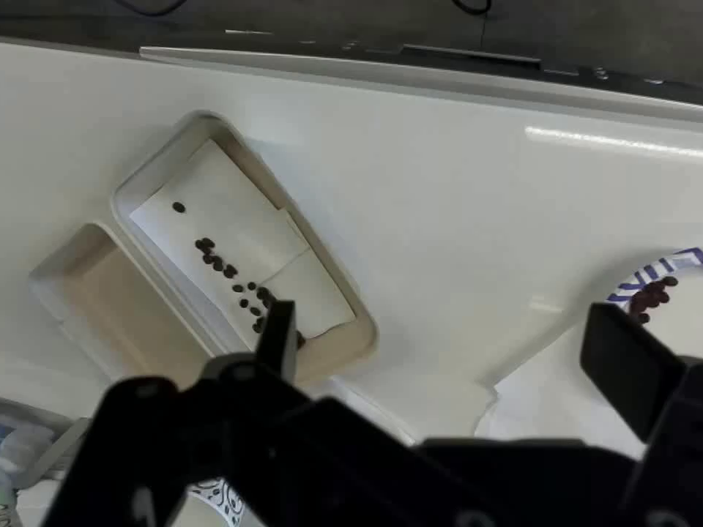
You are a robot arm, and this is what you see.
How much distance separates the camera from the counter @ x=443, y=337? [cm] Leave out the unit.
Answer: 48.3
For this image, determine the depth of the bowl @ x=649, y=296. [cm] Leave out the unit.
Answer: 42.0
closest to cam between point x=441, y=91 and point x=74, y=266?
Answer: point x=441, y=91
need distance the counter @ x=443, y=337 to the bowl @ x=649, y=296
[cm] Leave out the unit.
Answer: 16.5
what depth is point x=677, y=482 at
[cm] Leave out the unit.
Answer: 7.6
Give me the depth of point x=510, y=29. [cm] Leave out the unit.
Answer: 101.1
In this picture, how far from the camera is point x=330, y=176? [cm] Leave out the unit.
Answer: 44.7
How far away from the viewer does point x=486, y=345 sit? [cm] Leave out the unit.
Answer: 47.7
